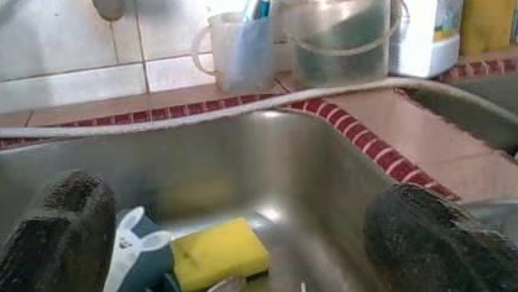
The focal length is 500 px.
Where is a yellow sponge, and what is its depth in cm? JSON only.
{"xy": [225, 250], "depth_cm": 51.4}
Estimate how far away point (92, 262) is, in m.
0.09
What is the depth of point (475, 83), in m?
0.56
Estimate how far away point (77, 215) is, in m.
0.08
